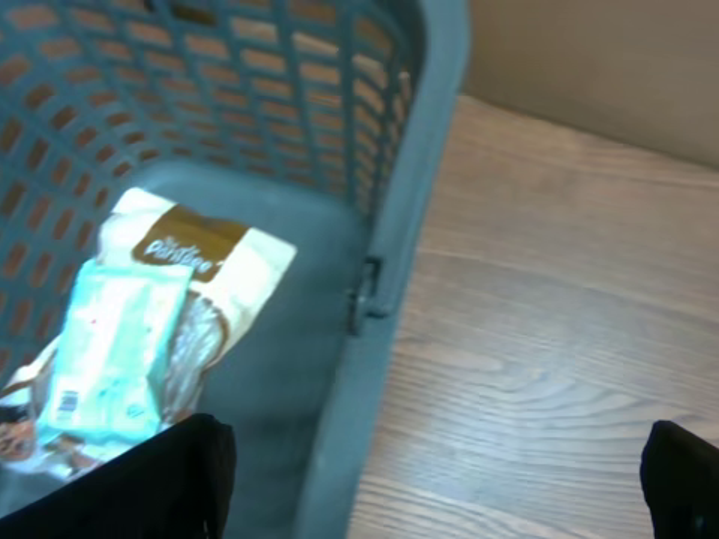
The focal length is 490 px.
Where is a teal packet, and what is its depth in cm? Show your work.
Position in the image: (104, 404)
Edge pixels: (95, 442), (131, 266)
Span in pixels = √((131 − 95)² + (442 − 266)²) = 180 px
Actual span ≈ 12.4 cm
Distance from the camera = focal length × actual span / span in pixels = 490 × 12.4 / 180 = 33.8 cm
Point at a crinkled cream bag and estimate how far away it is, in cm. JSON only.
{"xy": [156, 234], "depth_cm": 39.7}
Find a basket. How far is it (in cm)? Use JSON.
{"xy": [259, 107], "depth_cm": 33.0}
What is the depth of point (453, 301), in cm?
45.0
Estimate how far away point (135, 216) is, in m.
0.407
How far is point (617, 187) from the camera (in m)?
0.496
